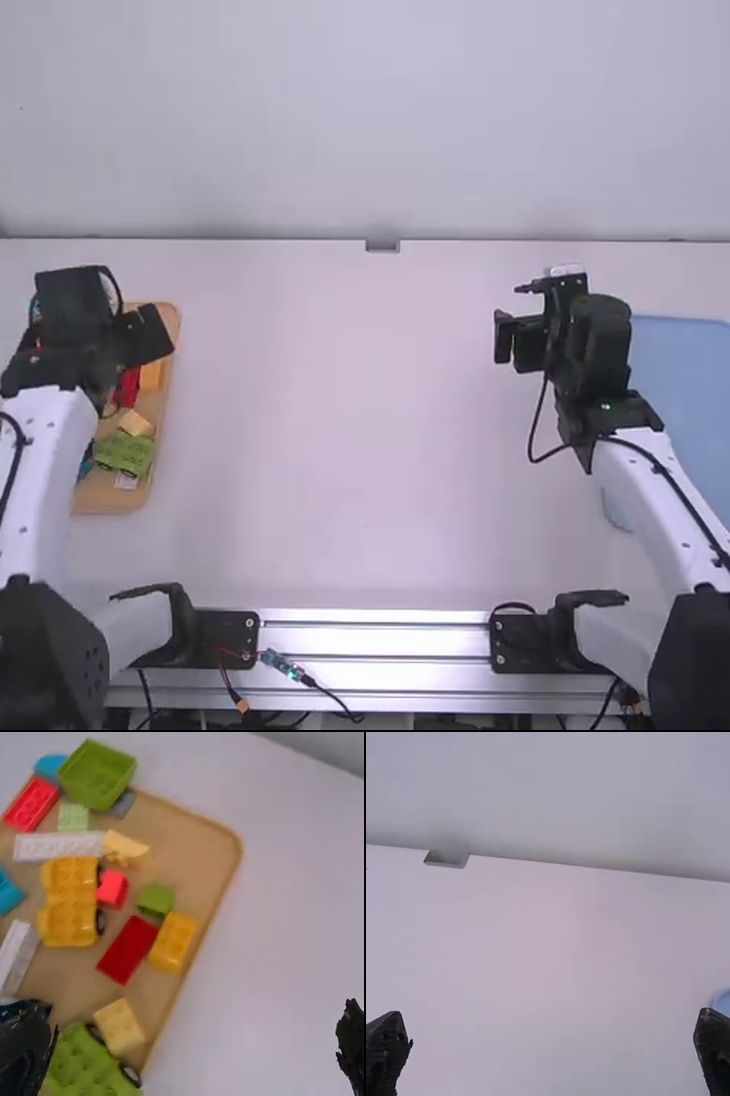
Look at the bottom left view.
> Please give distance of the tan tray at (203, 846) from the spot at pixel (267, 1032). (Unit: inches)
8.4 inches
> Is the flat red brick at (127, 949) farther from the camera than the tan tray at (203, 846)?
no
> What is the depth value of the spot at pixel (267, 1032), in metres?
0.292 metres
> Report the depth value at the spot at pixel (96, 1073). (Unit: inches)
10.0 inches
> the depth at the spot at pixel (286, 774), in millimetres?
377 millimetres
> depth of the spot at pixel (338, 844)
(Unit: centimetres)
35.1 centimetres
